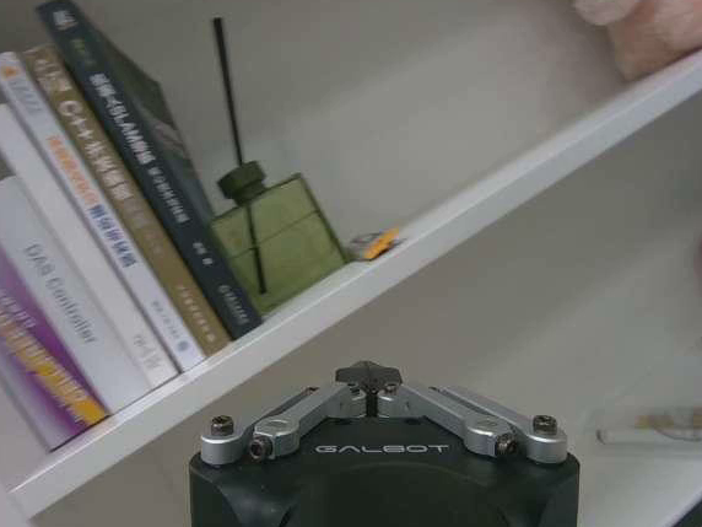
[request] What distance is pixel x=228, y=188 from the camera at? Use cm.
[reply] approximately 40.4 centimetres
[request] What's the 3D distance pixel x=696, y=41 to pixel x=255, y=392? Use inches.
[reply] approximately 22.7 inches
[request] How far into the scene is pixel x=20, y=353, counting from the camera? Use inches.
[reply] approximately 12.1 inches
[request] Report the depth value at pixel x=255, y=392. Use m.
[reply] approximately 0.515 metres
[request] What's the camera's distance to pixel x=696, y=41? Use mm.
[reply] approximately 493 millimetres
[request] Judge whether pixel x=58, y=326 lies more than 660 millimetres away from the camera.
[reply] no
